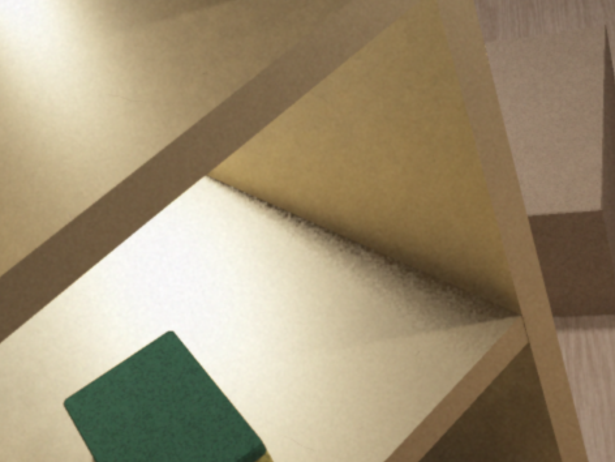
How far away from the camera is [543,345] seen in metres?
0.44

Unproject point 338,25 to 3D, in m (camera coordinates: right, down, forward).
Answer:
(0.009, -0.062, 0.307)

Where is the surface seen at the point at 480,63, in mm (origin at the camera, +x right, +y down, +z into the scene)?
(60, -59, 357)

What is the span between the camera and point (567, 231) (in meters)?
0.62

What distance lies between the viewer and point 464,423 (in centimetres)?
53.7

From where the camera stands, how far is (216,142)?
0.950ft

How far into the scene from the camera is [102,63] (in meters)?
0.33

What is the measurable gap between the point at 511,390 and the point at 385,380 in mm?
83

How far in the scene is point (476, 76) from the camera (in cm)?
35.8

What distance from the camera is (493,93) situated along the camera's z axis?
367mm

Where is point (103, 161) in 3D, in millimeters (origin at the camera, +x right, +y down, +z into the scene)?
(-57, -19, 282)

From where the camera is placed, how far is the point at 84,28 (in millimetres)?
356

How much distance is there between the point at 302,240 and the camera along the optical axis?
1.652 feet
